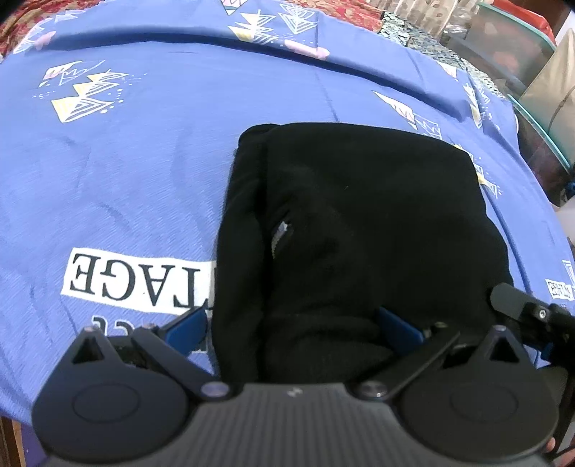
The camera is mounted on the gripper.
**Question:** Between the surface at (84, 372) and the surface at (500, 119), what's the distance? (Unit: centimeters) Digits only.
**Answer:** 92.0

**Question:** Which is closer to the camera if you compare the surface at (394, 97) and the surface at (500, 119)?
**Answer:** surface at (394, 97)

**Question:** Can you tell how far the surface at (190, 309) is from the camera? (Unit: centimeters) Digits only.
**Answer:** 12.5

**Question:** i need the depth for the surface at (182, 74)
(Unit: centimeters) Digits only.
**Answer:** 27.1

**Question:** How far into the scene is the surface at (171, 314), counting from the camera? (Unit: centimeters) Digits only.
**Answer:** 13.2

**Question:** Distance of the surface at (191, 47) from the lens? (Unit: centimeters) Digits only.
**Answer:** 32.8

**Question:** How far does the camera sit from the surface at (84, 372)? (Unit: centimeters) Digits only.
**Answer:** 5.2

